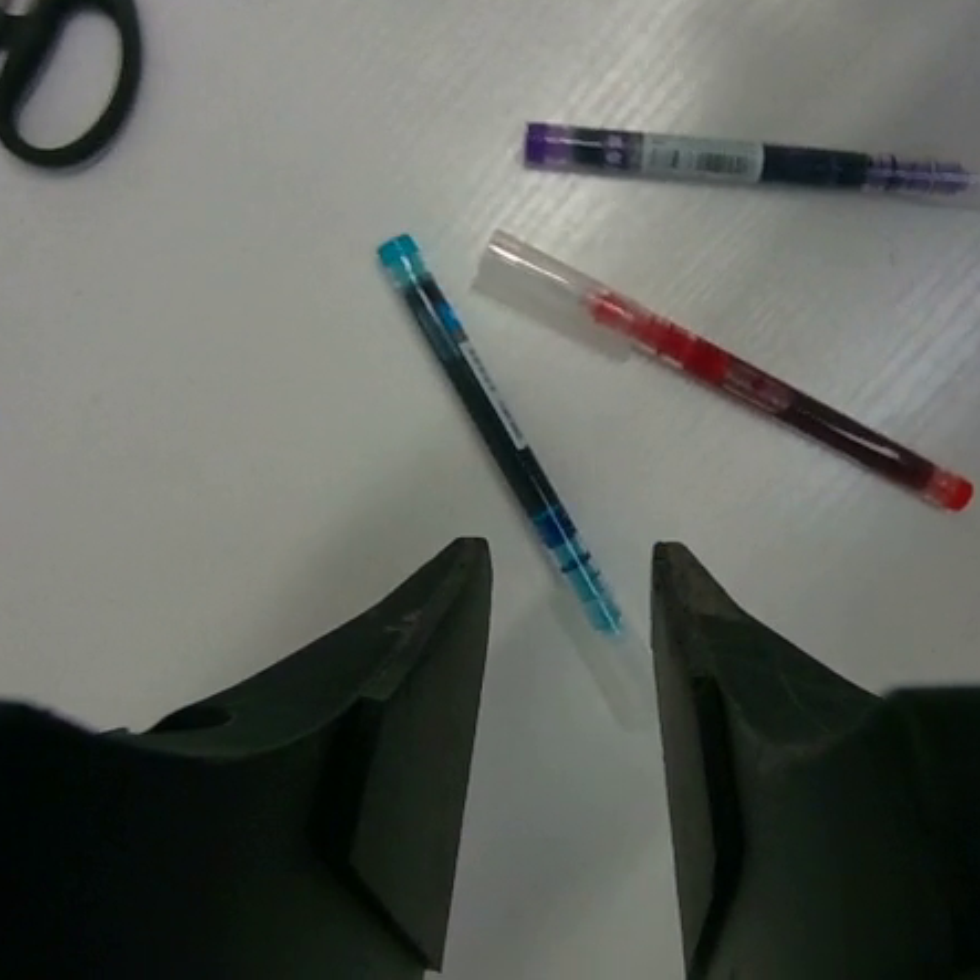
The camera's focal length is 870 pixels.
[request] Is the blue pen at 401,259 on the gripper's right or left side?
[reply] left
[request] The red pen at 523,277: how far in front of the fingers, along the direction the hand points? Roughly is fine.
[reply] 4 inches
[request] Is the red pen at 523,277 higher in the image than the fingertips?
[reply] yes
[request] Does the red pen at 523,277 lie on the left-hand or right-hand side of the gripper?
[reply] left
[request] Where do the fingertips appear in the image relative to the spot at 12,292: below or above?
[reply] below
